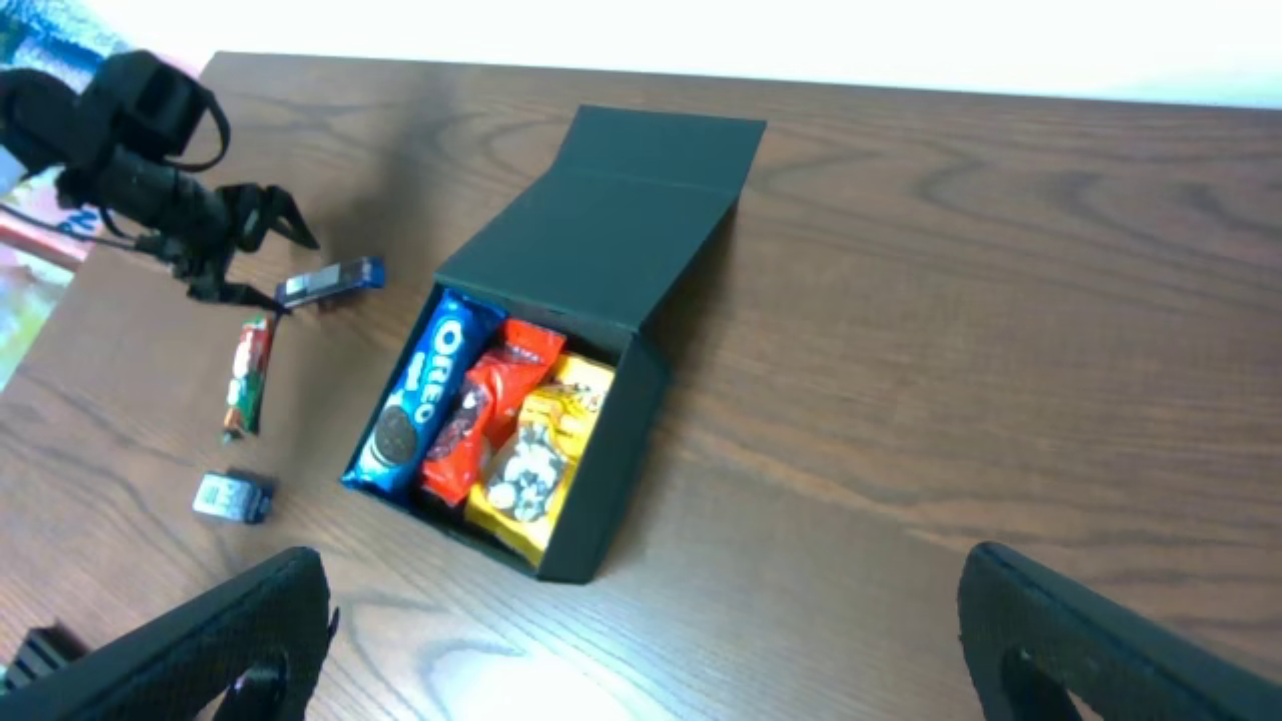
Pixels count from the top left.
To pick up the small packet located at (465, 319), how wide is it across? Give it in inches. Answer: 1.8 inches
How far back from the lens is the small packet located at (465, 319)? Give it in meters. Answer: Close to 0.535 meters.
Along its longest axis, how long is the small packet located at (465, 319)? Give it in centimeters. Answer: 16.5 centimeters.
